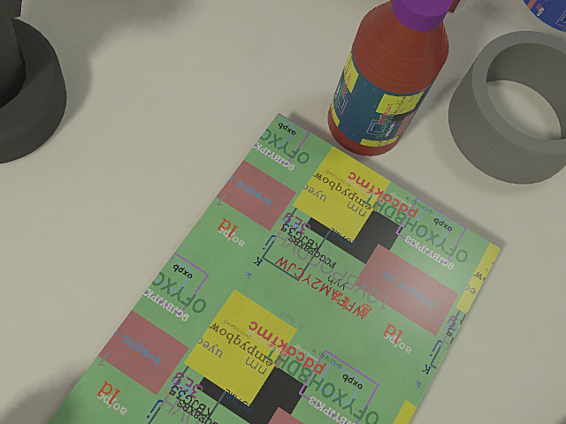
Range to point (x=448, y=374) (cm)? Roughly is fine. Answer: about 46cm
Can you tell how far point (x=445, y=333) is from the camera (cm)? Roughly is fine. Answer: about 45cm
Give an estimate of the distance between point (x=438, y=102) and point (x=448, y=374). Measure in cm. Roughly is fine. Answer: about 20cm
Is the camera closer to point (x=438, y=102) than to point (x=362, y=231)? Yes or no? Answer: no
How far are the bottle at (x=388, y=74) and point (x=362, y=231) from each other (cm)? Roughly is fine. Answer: about 10cm
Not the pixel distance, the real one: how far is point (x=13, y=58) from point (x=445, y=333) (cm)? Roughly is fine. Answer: about 31cm
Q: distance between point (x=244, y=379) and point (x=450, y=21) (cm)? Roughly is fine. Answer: about 32cm
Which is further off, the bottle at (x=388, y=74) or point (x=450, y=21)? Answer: point (x=450, y=21)
